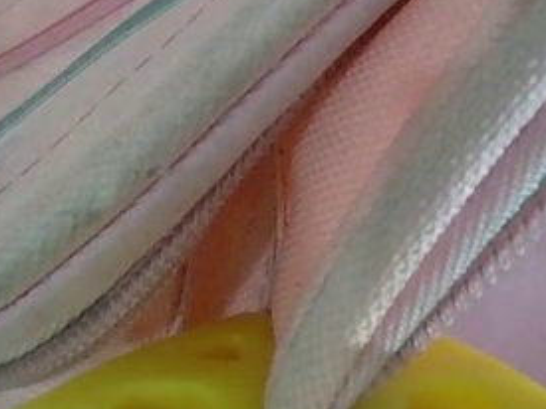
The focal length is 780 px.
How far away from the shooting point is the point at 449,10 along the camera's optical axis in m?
0.071

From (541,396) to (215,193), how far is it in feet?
0.123

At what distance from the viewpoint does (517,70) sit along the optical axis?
0.063m

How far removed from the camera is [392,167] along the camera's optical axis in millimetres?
69

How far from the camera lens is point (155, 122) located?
0.079 m

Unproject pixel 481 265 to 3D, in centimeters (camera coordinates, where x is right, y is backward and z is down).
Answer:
(1.8, -6.6, 0.5)

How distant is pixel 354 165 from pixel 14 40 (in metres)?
0.200

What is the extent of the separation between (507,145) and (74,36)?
206mm

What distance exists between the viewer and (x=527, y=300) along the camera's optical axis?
246mm

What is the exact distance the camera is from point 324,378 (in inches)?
2.66

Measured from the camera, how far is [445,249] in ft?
0.213

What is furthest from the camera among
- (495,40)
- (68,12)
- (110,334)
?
(68,12)

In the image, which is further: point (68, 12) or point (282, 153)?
point (68, 12)

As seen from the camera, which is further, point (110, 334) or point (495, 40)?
point (110, 334)

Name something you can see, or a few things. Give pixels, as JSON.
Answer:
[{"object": "backpack", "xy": [151, 36]}]

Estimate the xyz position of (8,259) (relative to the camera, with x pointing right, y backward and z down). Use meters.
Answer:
(-0.028, -0.083, 0.006)

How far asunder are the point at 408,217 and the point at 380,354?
0.012 meters

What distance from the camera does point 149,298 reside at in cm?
8.9
